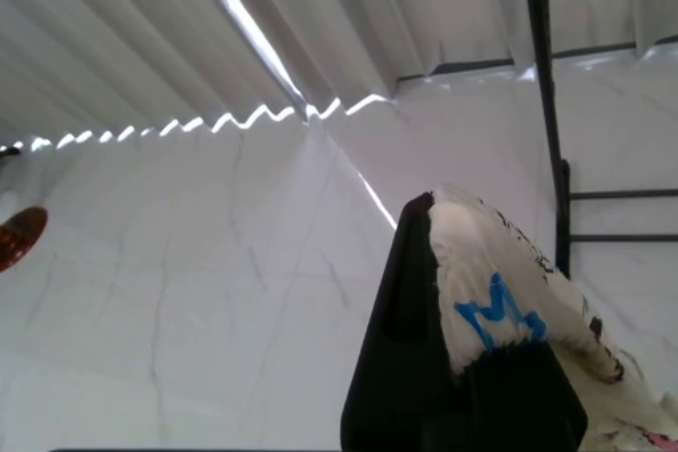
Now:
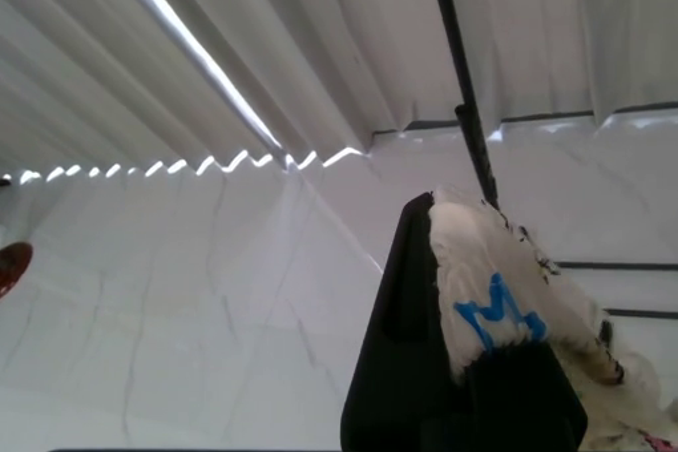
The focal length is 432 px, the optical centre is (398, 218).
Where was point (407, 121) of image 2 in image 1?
[433, 65]
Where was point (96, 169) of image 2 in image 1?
[108, 133]
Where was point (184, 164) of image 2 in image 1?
[200, 121]
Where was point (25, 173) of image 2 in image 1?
[36, 140]
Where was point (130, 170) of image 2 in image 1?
[144, 132]
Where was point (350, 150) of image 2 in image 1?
[374, 97]
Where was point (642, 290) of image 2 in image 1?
out of view
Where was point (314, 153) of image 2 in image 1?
[338, 101]
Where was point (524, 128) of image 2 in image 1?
[559, 65]
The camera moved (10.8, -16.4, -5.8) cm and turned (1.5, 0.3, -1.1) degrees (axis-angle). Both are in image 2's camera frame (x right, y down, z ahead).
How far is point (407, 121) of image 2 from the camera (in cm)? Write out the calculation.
In image 1: (433, 65)
Lens distortion: small
With the camera's turn undone = (433, 65) rotated by (-1.5, -0.3, 1.1) degrees = (433, 78)
Parallax in y = 78 - 121 = -43 px
Pixels from centre = 78 - 218 = -140 px
Depth = (focal length · move down - pixels from centre · move ahead) / parallax = (432 · (-16.4) - (-140) · (-5.8)) / (-43) = (-7084.8 - 812) / (-43) = -7896.8 / (-43) = 183.6 cm
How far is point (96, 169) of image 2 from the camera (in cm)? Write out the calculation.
In image 1: (108, 133)
Lens distortion: small
With the camera's turn undone = (108, 133) rotated by (-1.5, -0.3, 1.1) degrees = (108, 139)
Parallax in y = 139 - 169 = -30 px
Pixels from centre = 139 - 218 = -79 px
Depth = (focal length · move down - pixels from centre · move ahead) / parallax = (432 · (-16.4) - (-79) · (-5.8)) / (-30) = (-7084.8 - 458.2) / (-30) = -7543 / (-30) = 251.4 cm
